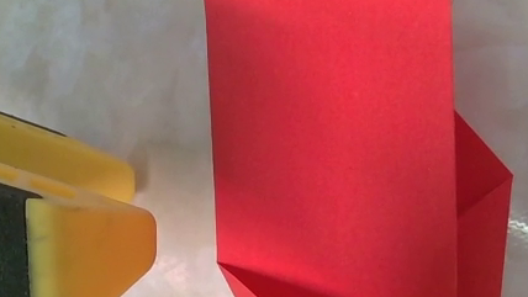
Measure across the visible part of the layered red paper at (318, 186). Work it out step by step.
Actual size ≈ 8.1 cm
Endpoints: (216, 210), (488, 149)
Size in the image = sqrt((488 - 216)^2 + (210 - 149)^2) = 279 px
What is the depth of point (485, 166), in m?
0.128
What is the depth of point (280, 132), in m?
0.130
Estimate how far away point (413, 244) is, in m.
0.101
